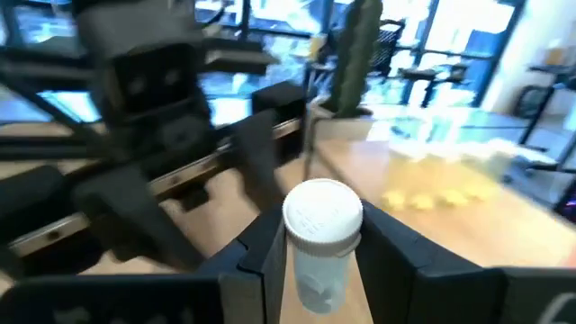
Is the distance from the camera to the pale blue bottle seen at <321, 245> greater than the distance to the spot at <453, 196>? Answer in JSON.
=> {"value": false}
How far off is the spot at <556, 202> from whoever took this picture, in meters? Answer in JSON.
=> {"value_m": 2.226}
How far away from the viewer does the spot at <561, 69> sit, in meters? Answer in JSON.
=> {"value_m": 2.785}
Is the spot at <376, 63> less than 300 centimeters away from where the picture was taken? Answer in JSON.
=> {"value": true}
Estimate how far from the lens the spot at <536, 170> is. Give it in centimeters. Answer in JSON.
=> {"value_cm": 292.4}
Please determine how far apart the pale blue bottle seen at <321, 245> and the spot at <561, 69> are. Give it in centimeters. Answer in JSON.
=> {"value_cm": 383.9}
